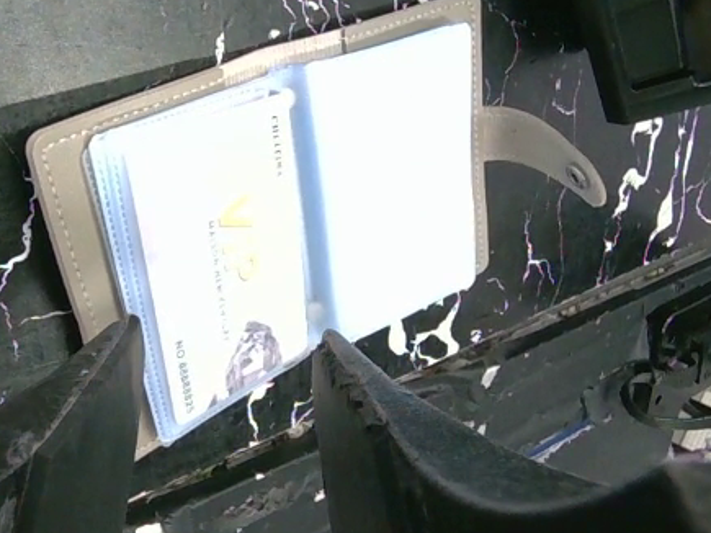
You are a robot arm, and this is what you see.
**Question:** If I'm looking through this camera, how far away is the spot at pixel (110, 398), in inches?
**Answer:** 4.3 inches

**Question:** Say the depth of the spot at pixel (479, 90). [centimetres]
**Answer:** 25.5 centimetres

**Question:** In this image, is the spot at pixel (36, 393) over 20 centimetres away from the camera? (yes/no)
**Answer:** no

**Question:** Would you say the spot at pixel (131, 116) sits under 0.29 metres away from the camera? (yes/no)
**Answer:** yes

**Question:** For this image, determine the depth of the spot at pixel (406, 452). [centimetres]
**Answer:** 8.4 centimetres

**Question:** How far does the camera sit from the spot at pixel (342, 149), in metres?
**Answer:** 0.215 metres

